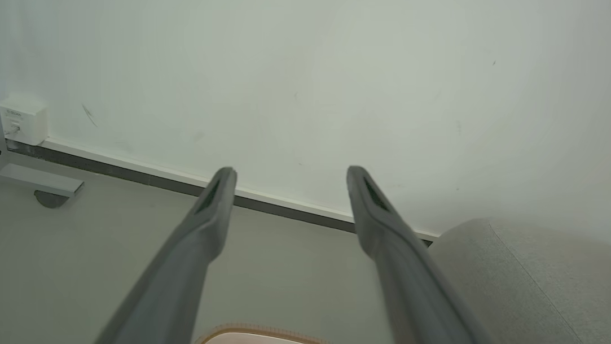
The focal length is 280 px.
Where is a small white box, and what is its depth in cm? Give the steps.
Pixel: (23, 119)
Edges: (23, 94), (23, 143)
Span in pixels = 143 - 94 = 49 px
True span: about 11.7 cm
Distance = focal length * true span / span in pixels = 280 * 11.7 / 49 = 66.9 cm
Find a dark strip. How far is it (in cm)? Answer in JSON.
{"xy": [149, 177], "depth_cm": 75.2}
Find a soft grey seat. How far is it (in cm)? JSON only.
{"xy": [532, 282], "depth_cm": 44.2}
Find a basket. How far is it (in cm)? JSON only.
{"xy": [256, 328], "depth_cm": 41.7}
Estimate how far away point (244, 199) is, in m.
0.801
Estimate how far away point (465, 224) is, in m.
0.597
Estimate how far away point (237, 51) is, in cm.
59.1
